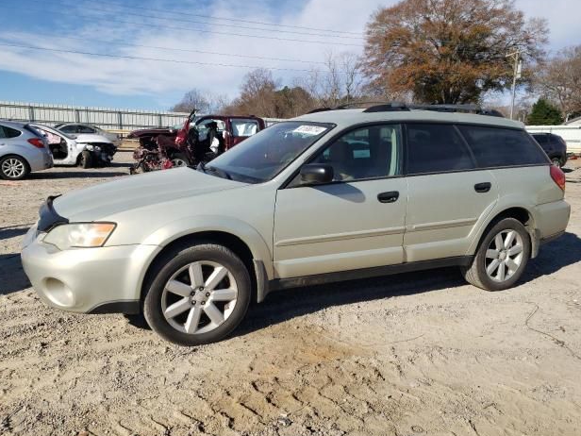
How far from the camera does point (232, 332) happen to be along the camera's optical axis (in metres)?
3.88

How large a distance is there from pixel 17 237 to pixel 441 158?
5319 mm

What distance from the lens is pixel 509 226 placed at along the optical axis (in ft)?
16.0

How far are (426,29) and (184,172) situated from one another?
3993 centimetres

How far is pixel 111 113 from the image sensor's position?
3691cm

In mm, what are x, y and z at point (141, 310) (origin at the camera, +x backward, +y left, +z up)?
(-3496, 1027, -632)

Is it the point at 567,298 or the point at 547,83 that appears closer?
the point at 567,298

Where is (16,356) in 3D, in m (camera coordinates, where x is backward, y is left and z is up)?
(-3.44, 1.85, -0.93)

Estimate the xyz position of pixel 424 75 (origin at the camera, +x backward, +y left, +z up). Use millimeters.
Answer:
(-40683, -10769, 11447)

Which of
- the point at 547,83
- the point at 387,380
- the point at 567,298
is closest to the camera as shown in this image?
the point at 387,380

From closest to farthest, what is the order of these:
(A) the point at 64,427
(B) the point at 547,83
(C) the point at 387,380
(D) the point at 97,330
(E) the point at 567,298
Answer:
(A) the point at 64,427 → (C) the point at 387,380 → (D) the point at 97,330 → (E) the point at 567,298 → (B) the point at 547,83

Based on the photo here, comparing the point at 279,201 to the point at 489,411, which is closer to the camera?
the point at 489,411

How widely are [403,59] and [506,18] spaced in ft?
27.5

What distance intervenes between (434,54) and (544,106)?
64.4 feet

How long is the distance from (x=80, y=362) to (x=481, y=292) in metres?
3.62

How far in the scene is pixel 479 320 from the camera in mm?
4259

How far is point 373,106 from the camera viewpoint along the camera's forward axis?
4760mm

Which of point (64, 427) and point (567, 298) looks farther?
point (567, 298)

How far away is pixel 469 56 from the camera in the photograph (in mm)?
40475

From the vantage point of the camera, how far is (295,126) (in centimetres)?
460

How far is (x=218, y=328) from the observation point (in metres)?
3.68

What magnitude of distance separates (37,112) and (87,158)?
862 inches

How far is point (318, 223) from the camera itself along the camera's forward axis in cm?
391
